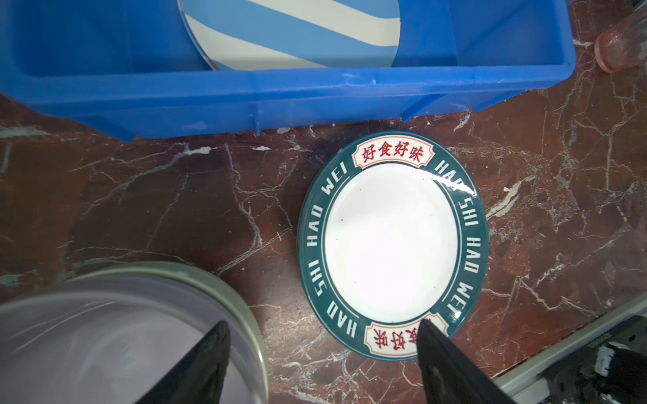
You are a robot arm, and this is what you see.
Straight-line range from the fingertips to the blue plastic bin at (104,63): 212 mm.
